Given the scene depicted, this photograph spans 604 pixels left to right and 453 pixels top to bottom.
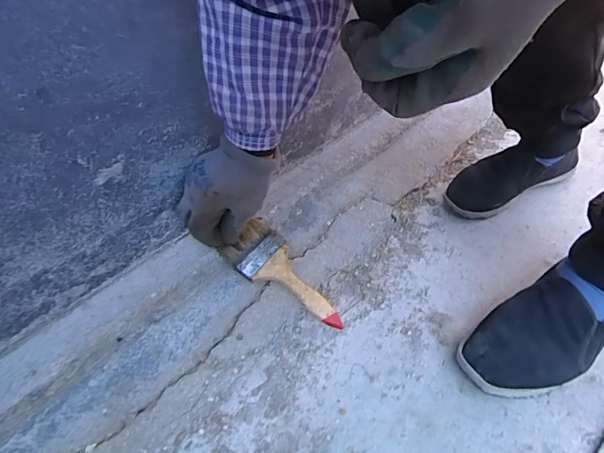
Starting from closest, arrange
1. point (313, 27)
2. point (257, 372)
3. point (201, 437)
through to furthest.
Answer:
1. point (313, 27)
2. point (201, 437)
3. point (257, 372)

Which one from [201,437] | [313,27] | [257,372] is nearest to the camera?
[313,27]

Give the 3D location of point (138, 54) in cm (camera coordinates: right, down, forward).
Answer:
(-15.8, -16.7, 38.4)

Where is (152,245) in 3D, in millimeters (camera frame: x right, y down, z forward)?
(-184, 24, 488)

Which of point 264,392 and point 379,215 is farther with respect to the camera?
point 379,215

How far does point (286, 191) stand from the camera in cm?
57.3

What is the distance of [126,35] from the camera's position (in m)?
0.372

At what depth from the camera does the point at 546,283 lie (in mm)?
417

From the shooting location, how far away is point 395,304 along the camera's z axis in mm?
510

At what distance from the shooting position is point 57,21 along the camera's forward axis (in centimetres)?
33.2

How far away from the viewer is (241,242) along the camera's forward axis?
504 millimetres

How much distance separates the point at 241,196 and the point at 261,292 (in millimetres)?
156

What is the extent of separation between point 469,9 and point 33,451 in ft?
1.717

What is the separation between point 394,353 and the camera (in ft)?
1.508

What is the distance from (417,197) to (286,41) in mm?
407

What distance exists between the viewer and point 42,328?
1.421ft

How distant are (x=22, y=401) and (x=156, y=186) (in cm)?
24.9

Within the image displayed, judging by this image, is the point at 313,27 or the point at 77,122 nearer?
the point at 313,27

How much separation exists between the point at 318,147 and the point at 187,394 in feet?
1.327

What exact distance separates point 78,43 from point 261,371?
0.385 meters

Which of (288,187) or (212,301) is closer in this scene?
(212,301)

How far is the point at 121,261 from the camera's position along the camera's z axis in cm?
46.7

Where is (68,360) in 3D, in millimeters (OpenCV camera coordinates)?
(-239, 138, 412)
